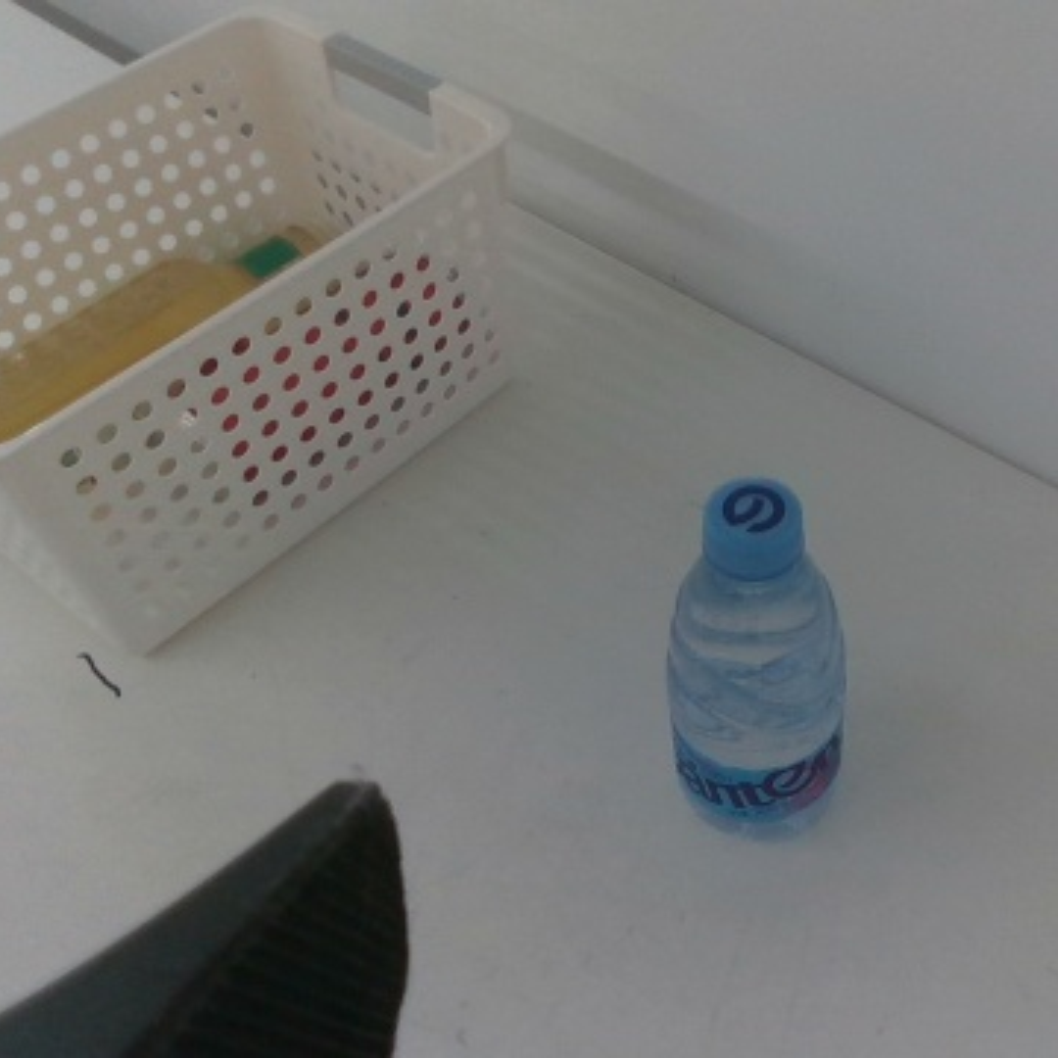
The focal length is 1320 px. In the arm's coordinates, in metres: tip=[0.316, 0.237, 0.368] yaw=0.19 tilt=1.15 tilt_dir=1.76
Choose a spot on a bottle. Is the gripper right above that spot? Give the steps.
Bottle: at (756, 645)
Spot straight below the gripper: below the picture
Error right in the picture ≈ 0.000 m
Error up in the picture ≈ 0.212 m
Picture right, in the arm's axes = (cos(yaw), sin(yaw)) = (cos(0.19), sin(0.19)) = (0.982, 0.189)
Picture up, in the arm's axes = (-sin(yaw), cos(yaw)) = (-0.189, 0.982)
Move = error right · picture right + error up · picture up = 0.000 · (0.982, 0.189) + 0.212 · (-0.189, 0.982) = (-0.040, 0.208) m
Goal = tip + move = (0.316, 0.237) + (-0.040, 0.208) = (0.276, 0.445) m
Distance to move = √((-0.040)² + 0.208²) = 0.212 m
Lined up (within 0.02 m)? 0.212 ≥ 0.02, so no
